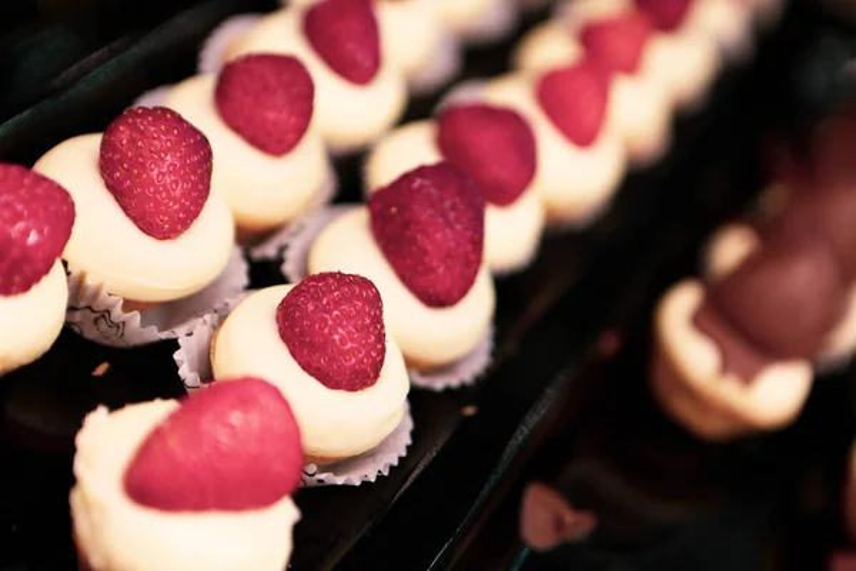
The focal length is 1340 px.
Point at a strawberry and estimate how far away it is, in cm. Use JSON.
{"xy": [220, 451], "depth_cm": 22.4}
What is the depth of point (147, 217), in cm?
25.8
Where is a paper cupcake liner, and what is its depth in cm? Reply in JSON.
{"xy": [298, 270], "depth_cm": 29.6}
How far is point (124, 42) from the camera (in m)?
0.293
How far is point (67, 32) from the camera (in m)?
0.287
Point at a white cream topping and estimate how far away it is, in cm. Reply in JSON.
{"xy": [126, 241], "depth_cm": 26.0}
